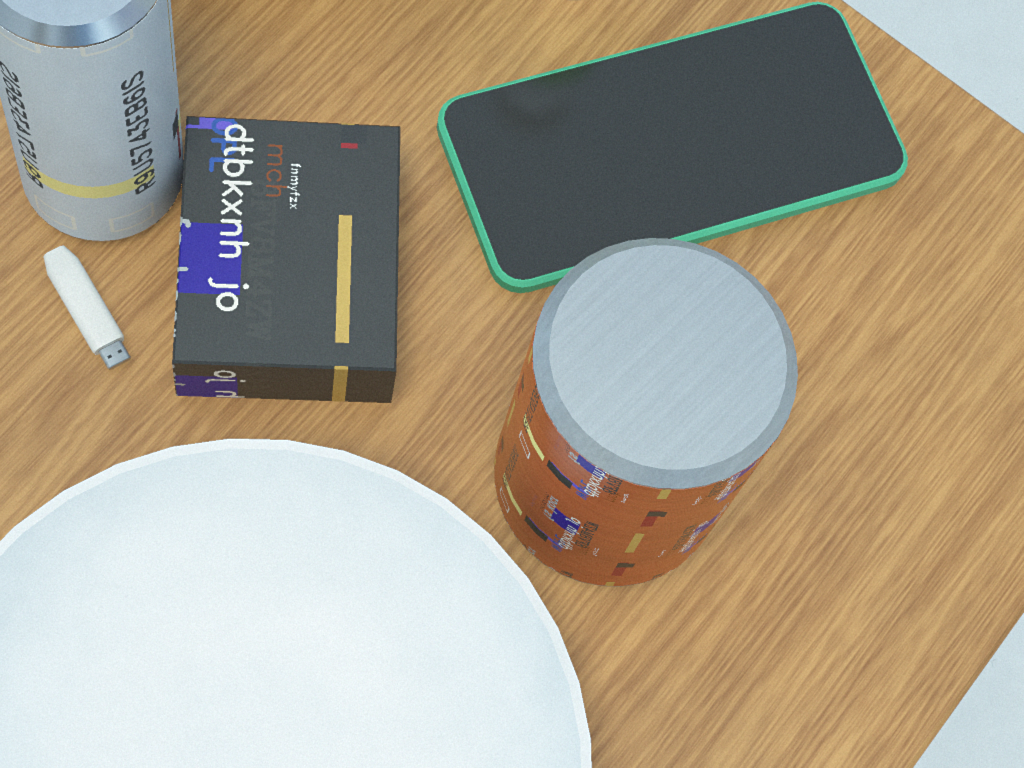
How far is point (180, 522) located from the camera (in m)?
0.611

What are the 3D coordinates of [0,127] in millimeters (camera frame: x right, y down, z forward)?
(-170, -85, 678)

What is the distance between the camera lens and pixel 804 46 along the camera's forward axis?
0.715 m

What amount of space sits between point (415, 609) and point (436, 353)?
3.65 inches

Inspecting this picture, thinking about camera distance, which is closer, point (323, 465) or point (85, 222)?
point (323, 465)

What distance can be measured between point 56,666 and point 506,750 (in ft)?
0.445

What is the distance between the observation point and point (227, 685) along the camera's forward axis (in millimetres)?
617

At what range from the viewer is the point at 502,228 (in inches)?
26.65

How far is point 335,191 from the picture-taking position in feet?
2.133

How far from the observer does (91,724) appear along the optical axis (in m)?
0.608

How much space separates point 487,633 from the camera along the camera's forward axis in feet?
1.995

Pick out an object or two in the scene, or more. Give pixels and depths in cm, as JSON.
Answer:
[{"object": "plug", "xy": [86, 306], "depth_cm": 65.3}, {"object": "box", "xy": [288, 261], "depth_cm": 64.0}]

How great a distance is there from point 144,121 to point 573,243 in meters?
0.153

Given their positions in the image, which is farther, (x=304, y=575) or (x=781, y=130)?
(x=781, y=130)

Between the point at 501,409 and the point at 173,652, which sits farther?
the point at 501,409

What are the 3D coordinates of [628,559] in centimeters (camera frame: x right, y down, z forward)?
(3.5, 5.3, 61.2)

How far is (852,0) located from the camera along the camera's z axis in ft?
5.854

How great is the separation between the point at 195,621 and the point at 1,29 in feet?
0.615
